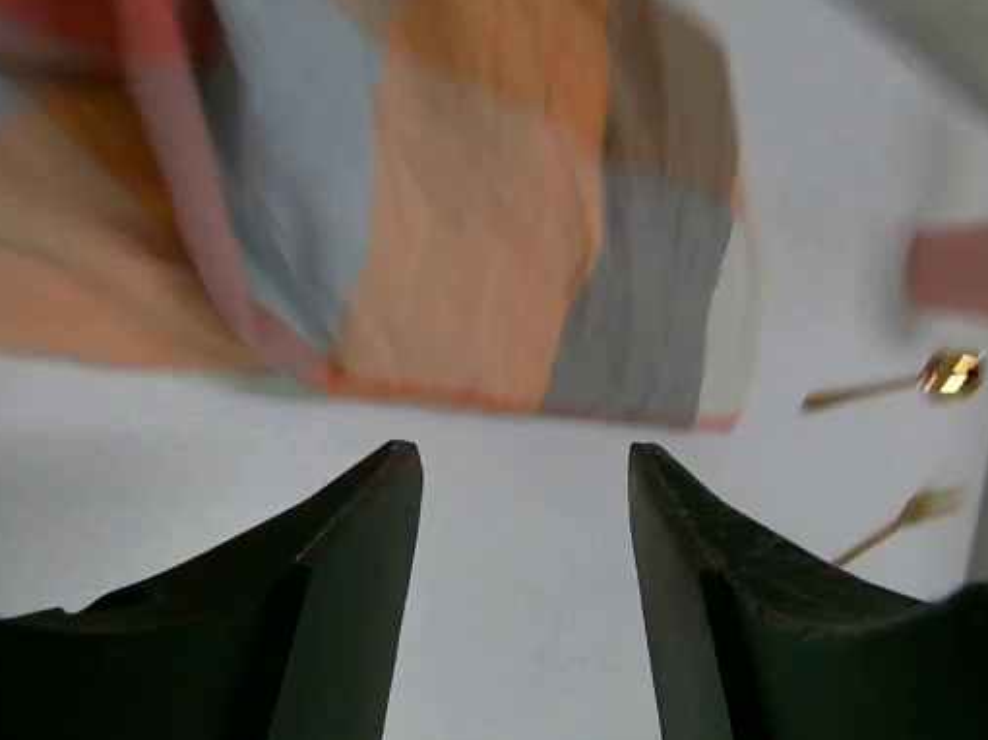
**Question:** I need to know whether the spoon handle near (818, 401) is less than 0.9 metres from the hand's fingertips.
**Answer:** yes

